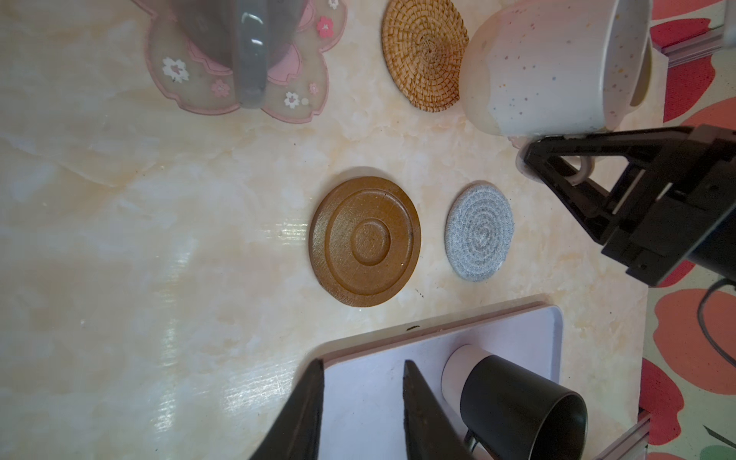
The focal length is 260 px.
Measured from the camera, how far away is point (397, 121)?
0.808 feet

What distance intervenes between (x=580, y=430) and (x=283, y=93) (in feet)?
1.226

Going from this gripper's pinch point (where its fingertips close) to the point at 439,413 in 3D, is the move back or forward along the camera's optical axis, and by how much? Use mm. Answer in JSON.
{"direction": "back", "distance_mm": 26}

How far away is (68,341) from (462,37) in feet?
1.288

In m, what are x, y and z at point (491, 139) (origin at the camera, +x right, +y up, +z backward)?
(0.151, 0.094, -0.303)

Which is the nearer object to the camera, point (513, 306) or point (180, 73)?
point (180, 73)

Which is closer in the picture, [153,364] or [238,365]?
[153,364]

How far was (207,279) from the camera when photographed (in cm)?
18.6

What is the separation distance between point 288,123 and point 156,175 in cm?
9.5

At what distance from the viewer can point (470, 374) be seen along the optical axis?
262 millimetres

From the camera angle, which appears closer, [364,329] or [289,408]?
[289,408]

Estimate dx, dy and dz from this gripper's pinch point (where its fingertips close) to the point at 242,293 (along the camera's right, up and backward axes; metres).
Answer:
(-0.091, 0.002, -0.103)

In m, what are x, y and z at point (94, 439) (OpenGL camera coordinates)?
(-0.171, -0.127, -0.164)

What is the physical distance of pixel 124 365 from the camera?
6.63 inches

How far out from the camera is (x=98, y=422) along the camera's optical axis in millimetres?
164

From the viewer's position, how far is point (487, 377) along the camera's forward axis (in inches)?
9.83

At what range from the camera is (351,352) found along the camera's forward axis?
0.240m

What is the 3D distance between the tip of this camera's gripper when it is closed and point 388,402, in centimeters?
20.3

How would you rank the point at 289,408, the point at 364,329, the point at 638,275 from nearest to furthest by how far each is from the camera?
the point at 289,408 → the point at 638,275 → the point at 364,329

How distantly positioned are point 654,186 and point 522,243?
0.210 m

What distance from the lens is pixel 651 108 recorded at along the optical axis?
0.487 m

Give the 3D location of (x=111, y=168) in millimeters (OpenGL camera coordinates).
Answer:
(-156, 33, -160)

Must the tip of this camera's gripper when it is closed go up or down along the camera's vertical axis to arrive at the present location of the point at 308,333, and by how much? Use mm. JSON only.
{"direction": "down", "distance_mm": 36}

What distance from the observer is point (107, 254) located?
161mm

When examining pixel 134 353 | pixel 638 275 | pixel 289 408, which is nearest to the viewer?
pixel 289 408

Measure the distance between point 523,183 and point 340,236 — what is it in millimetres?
262

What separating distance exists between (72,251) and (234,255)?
87mm
